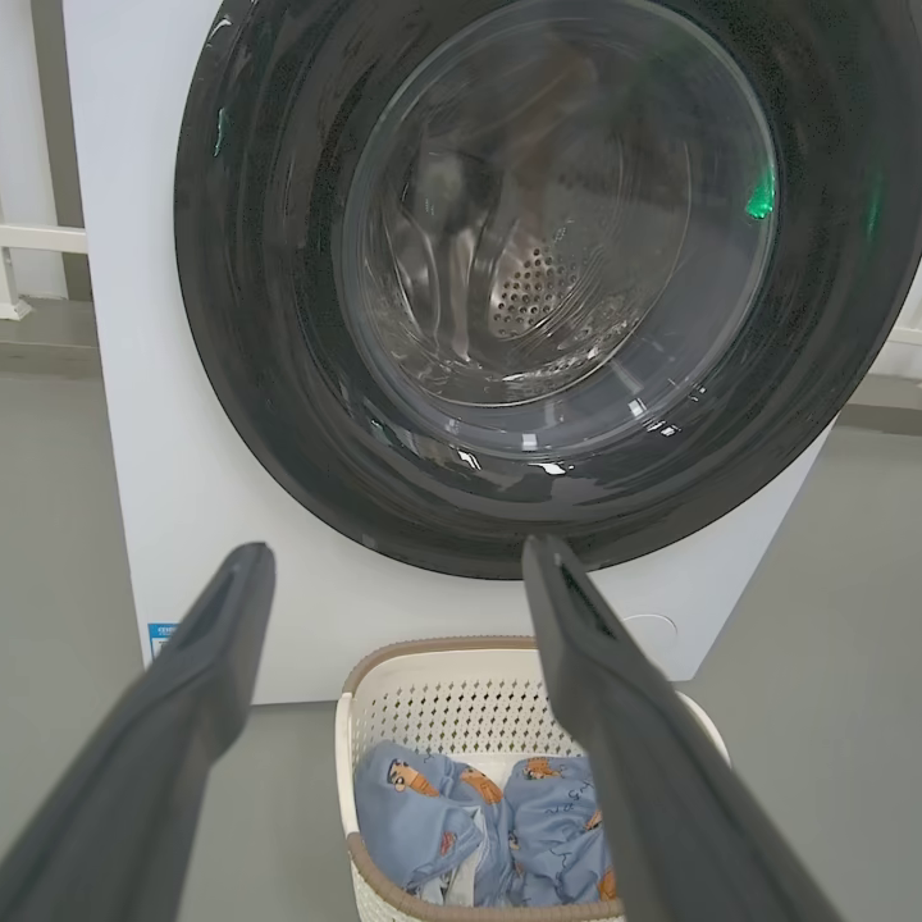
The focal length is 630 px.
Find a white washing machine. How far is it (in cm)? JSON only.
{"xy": [506, 234], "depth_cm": 44.3}
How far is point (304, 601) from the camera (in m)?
0.526
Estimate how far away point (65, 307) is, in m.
1.180
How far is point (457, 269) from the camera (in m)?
0.448
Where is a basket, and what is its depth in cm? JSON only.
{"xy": [444, 695], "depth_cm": 56.3}
